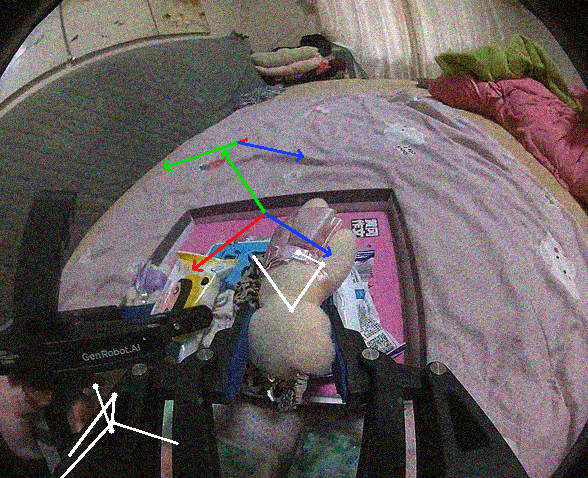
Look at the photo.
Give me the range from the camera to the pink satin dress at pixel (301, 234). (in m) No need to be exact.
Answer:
~0.12 metres
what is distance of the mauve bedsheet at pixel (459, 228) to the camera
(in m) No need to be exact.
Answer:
~0.20 metres
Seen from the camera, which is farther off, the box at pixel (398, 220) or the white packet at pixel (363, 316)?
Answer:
the box
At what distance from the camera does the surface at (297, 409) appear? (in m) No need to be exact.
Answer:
~0.13 metres
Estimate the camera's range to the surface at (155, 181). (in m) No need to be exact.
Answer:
~0.52 metres
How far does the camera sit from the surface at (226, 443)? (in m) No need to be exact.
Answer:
~0.11 metres
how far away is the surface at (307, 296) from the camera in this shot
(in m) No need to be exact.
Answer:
~0.10 metres
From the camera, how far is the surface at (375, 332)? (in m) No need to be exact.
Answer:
~0.14 metres
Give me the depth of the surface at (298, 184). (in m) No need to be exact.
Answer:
~0.34 metres
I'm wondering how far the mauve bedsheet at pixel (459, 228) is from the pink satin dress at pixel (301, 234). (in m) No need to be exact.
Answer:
~0.20 metres
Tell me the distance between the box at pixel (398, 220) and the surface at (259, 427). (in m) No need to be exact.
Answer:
~0.23 metres
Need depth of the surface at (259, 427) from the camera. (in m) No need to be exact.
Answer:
~0.13 metres
